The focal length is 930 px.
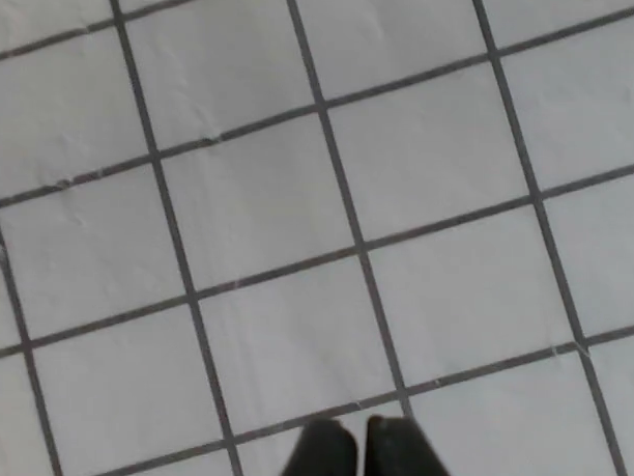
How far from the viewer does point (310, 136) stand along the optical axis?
251 mm

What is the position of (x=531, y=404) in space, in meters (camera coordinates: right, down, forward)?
(0.055, 0.043, 0.239)

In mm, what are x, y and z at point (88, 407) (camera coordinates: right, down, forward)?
(-61, 45, 252)

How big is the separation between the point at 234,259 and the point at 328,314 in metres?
0.029

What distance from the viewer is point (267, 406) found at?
9.70 inches

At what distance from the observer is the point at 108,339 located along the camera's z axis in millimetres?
253

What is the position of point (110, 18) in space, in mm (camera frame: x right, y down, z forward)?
(-57, -60, 260)

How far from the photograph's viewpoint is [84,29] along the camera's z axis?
0.857ft

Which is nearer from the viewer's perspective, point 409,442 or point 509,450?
point 409,442

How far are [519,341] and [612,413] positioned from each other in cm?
2.9

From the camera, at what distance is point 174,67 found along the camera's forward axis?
257mm

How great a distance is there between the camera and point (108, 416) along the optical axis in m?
0.251

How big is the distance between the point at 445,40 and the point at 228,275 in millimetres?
85

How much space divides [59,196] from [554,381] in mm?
141

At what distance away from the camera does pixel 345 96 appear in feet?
0.824

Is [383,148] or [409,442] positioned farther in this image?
[383,148]

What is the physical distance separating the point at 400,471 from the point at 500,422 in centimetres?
14.8

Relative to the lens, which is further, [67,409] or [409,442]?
[67,409]

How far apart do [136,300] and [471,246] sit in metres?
0.091

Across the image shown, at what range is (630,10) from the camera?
24.5 centimetres

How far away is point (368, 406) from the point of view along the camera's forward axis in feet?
0.799
